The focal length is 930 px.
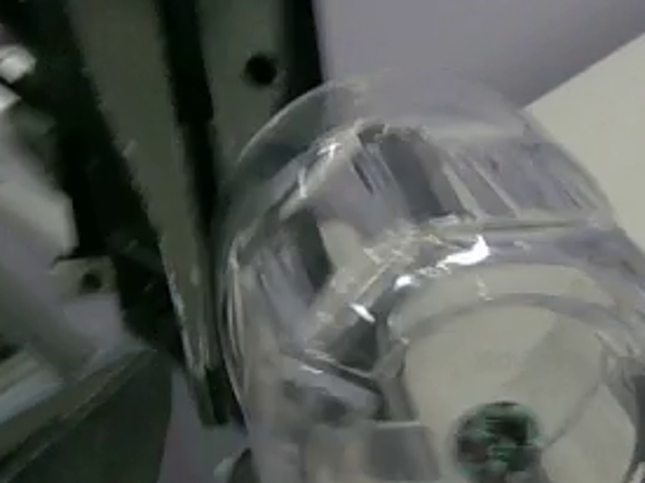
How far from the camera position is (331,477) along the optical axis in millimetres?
139

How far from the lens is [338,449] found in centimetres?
13.8

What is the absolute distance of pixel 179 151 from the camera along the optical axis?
20.6 centimetres

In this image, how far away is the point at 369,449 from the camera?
5.37 inches

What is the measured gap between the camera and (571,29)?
31.98 inches

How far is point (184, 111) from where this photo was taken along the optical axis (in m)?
0.215

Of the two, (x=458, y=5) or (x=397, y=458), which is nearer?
(x=397, y=458)

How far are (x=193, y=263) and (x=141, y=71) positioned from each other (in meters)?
0.052

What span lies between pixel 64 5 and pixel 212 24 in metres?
0.034

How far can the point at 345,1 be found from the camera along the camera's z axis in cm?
77.1

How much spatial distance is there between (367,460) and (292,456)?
1.2cm

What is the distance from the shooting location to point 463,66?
0.820 metres

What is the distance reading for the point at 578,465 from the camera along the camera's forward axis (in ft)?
0.425

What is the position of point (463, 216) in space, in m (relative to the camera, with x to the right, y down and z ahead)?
(0.022, -0.004, 0.140)

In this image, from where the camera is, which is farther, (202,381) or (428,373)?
(202,381)

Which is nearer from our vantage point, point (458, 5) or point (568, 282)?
point (568, 282)

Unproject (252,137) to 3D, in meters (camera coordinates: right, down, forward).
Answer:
(-0.015, -0.024, 0.211)

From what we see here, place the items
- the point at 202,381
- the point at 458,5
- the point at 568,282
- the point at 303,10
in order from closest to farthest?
the point at 568,282
the point at 202,381
the point at 303,10
the point at 458,5

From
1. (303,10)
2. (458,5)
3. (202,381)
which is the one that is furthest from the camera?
(458,5)

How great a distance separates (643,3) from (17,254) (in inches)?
23.42

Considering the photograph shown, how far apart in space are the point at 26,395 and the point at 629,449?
2.811 feet

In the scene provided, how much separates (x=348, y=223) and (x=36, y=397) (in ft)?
2.656

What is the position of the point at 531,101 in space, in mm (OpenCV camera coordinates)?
(194, -130, 841)
